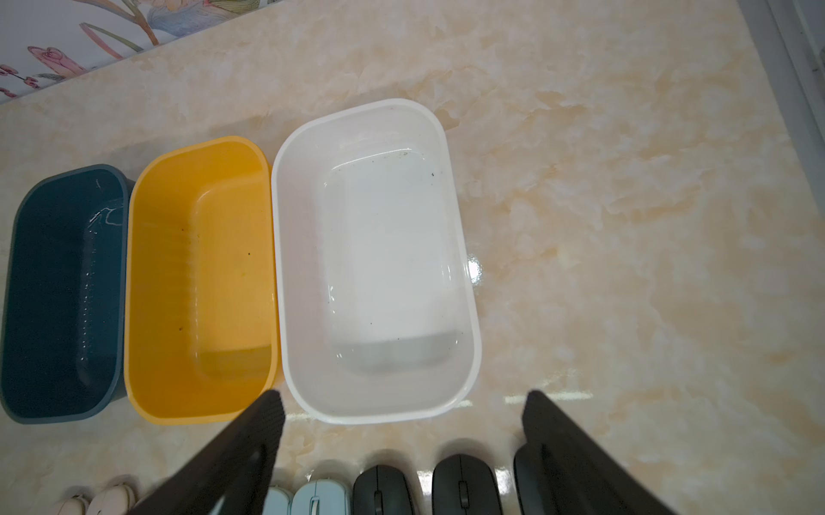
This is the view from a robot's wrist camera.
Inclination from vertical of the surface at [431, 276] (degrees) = 89
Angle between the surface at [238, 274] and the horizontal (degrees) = 0
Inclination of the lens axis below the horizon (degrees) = 78
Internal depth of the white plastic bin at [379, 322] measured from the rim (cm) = 6.4
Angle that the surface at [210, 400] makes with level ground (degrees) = 83
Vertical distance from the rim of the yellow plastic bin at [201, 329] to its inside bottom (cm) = 6.3
